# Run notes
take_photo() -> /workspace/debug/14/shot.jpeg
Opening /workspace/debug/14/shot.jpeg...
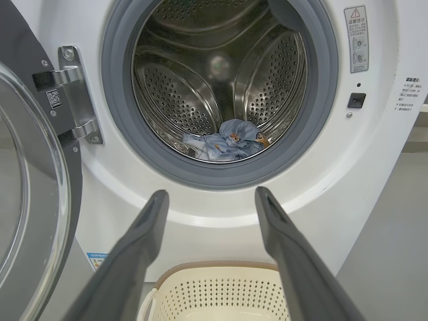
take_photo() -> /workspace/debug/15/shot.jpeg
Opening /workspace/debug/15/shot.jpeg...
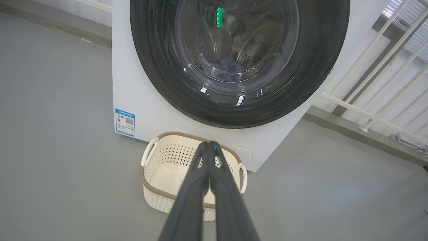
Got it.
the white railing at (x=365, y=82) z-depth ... 125 cm
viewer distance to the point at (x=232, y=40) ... 43 cm
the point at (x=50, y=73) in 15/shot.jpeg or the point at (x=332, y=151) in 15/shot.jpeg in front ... The point at (x=50, y=73) in 15/shot.jpeg
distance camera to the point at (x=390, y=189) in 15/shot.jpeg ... 98 cm
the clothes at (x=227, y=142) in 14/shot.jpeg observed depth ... 48 cm
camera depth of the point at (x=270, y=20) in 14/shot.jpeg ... 49 cm
